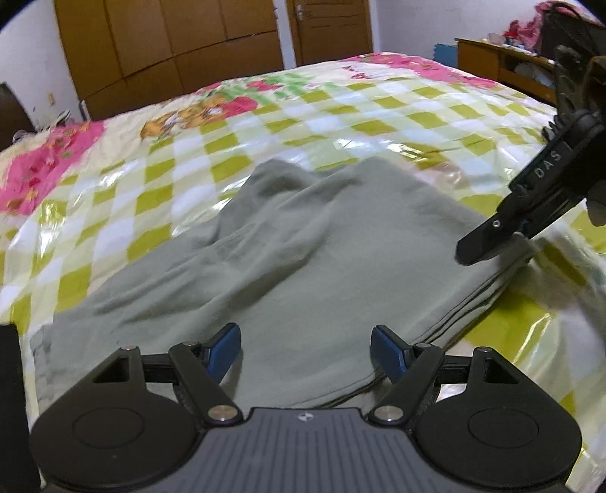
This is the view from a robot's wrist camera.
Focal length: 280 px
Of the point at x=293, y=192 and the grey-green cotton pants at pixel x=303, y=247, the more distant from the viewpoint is the point at x=293, y=192.
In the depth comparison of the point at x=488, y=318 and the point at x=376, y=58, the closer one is the point at x=488, y=318.
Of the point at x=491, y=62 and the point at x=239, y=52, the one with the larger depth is the point at x=239, y=52.
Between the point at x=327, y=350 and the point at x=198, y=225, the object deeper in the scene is the point at x=198, y=225.
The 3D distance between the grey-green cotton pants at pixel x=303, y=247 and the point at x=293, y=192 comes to 7.2 cm.
